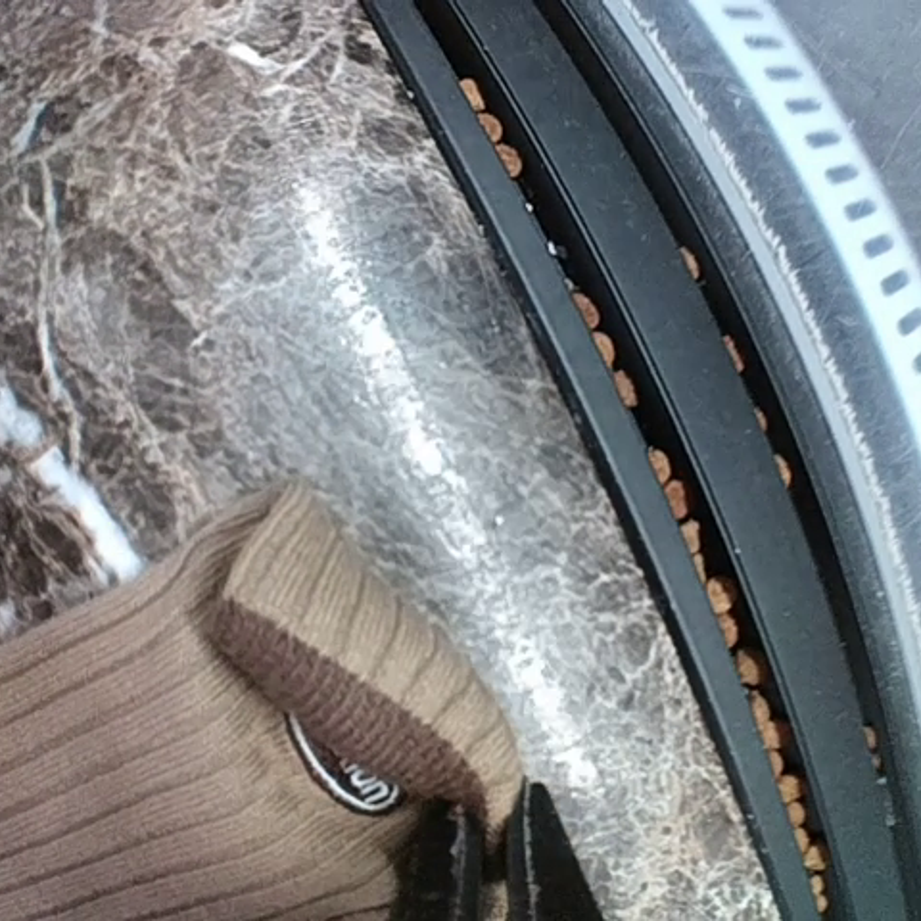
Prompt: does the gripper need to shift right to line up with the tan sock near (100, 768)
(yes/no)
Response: No.

